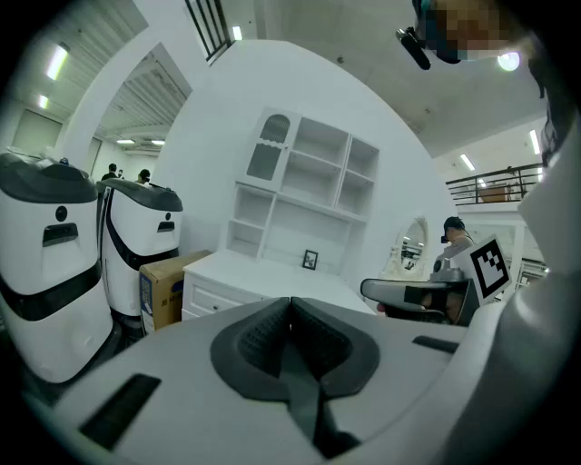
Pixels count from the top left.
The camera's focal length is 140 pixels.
Seen from the camera, the spot at (187,228) lies at a depth of 1159 millimeters.
Measured from the camera, the spot at (177,216) is 875 millimeters away.
Straight-line distance, the spot at (187,228) to the spot at (217,212): 368 millimeters.
The spot at (342,278) appears at a camera distance of 1157 millimeters.
The depth of the spot at (340,137) is 1048 millimeters.
In camera coordinates, the spot at (217,212) has a depth of 1175 millimeters.
The spot at (334,176) has a depth from the camera of 1085 millimeters.
